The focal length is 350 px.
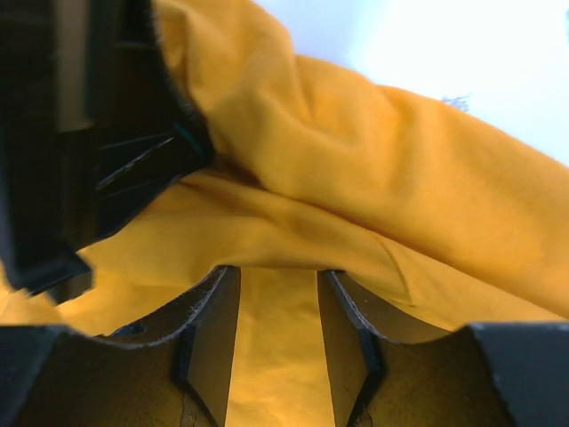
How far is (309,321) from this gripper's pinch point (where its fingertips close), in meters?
0.035

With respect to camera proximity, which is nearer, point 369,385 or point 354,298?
point 369,385

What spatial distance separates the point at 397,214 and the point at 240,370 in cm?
10.5

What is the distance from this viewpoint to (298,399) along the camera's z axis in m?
0.162

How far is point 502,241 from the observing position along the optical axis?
0.133m

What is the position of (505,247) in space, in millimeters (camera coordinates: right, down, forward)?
(86, 13, 133)

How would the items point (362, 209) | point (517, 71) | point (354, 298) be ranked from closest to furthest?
point (354, 298) < point (362, 209) < point (517, 71)

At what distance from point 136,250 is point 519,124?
6.98 inches

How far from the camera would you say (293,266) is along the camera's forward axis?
0.454ft

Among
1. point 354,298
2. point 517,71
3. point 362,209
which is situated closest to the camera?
point 354,298

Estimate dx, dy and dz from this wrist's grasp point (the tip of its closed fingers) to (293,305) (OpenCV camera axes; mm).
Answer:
(7, 22, 14)

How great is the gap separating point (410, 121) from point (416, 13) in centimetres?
6.5

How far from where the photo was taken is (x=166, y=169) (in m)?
0.139

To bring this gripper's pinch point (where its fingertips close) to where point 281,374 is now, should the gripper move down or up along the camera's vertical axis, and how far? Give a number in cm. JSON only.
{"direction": "down", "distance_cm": 5.5}

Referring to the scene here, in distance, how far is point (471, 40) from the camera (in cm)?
15.6

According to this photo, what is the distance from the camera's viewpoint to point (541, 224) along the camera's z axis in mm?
133

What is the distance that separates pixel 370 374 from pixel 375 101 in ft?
0.349

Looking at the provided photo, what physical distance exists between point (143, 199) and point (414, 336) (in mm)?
106

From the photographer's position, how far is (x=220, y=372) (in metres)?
0.098

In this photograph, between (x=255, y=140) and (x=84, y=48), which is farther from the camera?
(x=255, y=140)

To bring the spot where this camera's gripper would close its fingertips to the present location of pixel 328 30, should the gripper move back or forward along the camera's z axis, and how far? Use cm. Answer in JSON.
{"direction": "forward", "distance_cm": 2.0}

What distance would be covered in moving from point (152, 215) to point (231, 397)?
0.308 ft

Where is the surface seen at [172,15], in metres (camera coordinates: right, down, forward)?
(-0.044, -0.078, 0.135)

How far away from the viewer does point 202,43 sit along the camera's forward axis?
0.136 metres

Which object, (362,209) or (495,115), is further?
(495,115)

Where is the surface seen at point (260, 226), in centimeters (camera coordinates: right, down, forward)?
(-0.9, 0.5, 13.7)

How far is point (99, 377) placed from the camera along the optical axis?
4.2 centimetres
